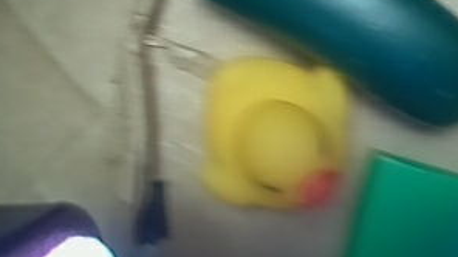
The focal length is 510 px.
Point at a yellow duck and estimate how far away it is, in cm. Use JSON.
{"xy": [276, 116], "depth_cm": 9.9}
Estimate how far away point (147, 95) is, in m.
0.120
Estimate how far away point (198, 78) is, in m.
0.120
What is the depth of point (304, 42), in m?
0.107
